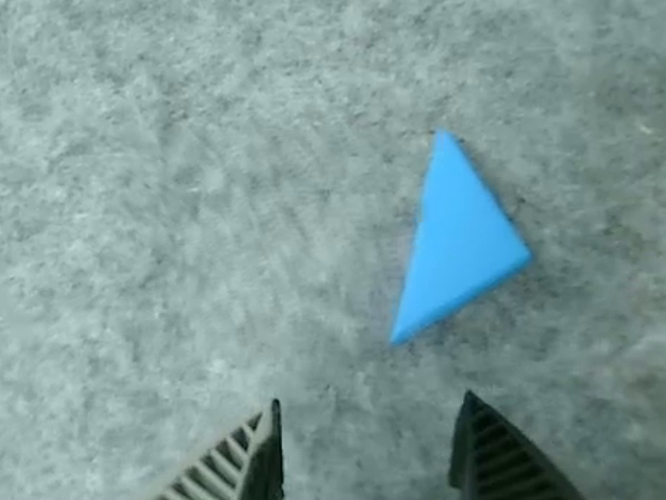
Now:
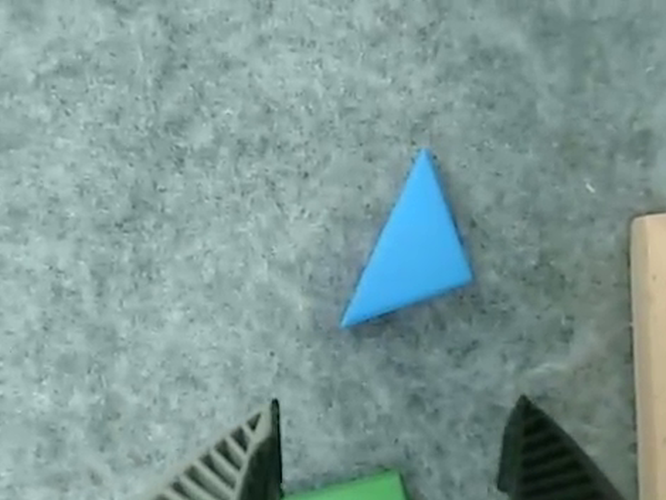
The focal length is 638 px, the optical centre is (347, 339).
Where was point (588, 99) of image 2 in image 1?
[618, 38]
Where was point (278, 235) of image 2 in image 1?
[304, 260]
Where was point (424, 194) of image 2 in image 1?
[453, 177]
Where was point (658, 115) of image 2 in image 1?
out of view
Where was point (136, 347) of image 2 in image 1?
[178, 410]
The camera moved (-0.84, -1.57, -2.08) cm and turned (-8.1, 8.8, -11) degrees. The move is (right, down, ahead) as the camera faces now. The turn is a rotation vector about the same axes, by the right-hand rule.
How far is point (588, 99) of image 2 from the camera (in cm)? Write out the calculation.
Same point in image 1: (618, 38)
Lens distortion: small
Without the rotation = (618, 38) rotated by (8.1, -8.8, 11) degrees = (585, -7)
Parallax in y = -7 − 99 = -106 px
Pixels from centre = -7 − 339 = -346 px
Depth = (focal length × move down − pixels from centre × move ahead) ÷ parallax = (638 × (-1.57) − (-346) × (-2.08)) ÷ (-106) = (-1001.66 − 719.68) ÷ (-106) = -1721.34 ÷ (-106) = 16.2 cm
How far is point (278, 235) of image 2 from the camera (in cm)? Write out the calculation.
Same point in image 1: (304, 260)
Lens distortion: small
Without the rotation = (304, 260) rotated by (8.1, -8.8, 11) degrees = (227, 147)
Parallax in y = 147 − 235 = -88 px
Pixels from centre = 147 − 339 = -192 px
Depth = (focal length × move down − pixels from centre × move ahead) ÷ parallax = (638 × (-1.57) − (-192) × (-2.08)) ÷ (-88) = (-1001.66 − 399.36) ÷ (-88) = -1401.02 ÷ (-88) = 15.9 cm
